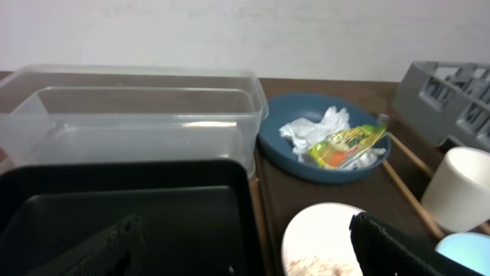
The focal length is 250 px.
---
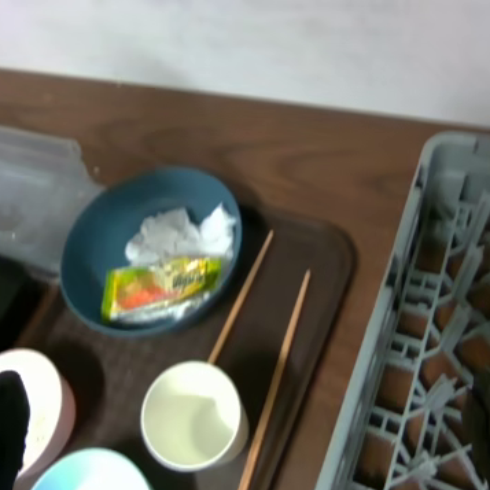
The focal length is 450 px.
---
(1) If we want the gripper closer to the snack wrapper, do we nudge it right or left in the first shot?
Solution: right
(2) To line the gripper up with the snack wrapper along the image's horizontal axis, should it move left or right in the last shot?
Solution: left
